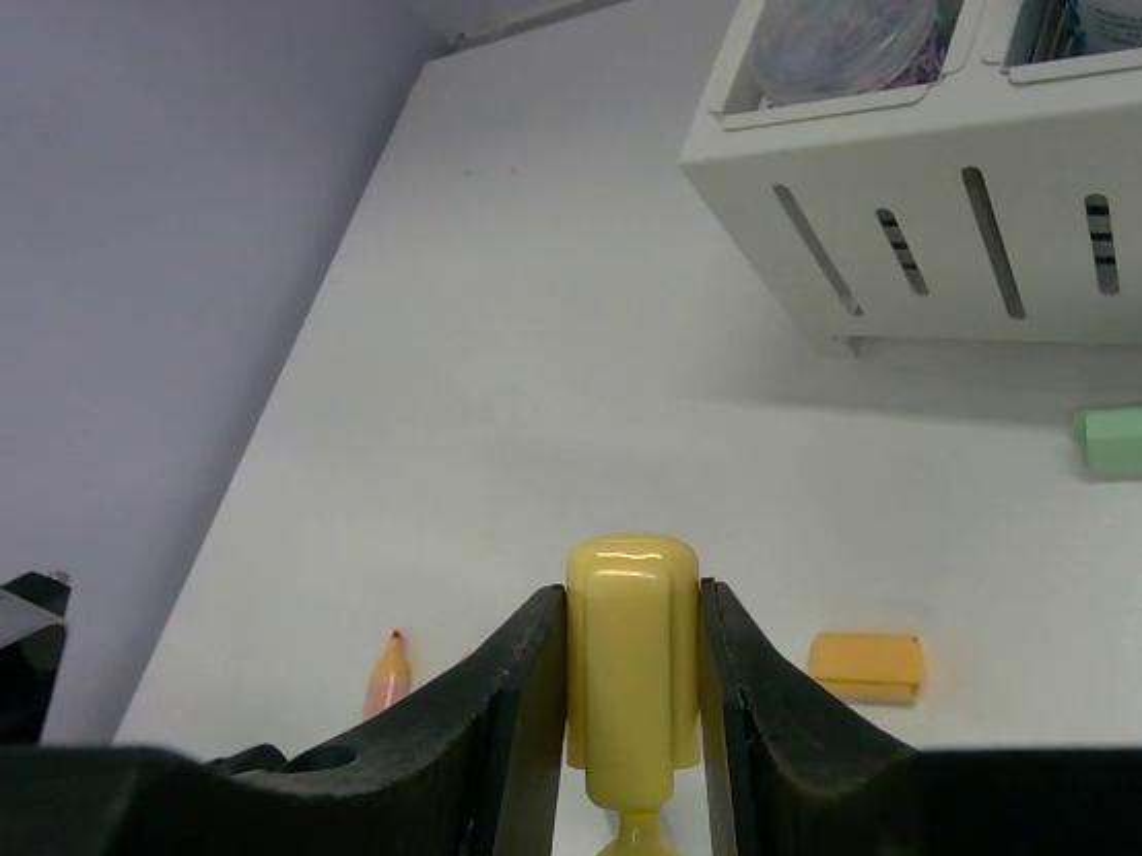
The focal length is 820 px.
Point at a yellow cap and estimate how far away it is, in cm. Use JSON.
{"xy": [633, 588], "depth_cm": 13.7}
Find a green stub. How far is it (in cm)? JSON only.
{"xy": [1138, 442], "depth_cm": 27.1}
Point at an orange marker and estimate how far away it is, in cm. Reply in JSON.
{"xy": [392, 679], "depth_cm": 43.0}
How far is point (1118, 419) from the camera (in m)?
0.27
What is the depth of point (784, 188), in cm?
27.2
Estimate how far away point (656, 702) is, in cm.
13.7
